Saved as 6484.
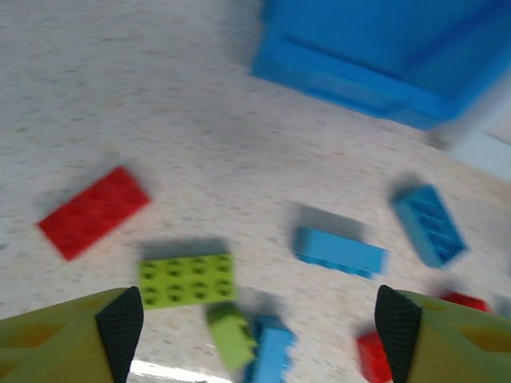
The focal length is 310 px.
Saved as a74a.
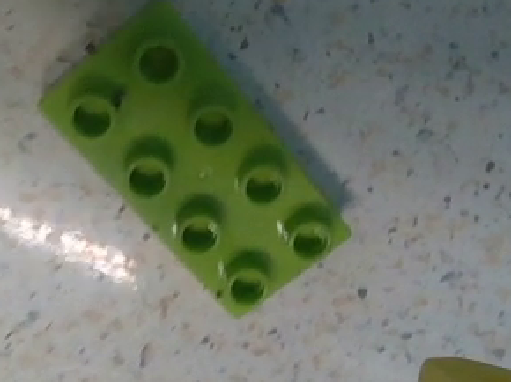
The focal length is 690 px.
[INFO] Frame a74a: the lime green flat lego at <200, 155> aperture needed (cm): 3.1
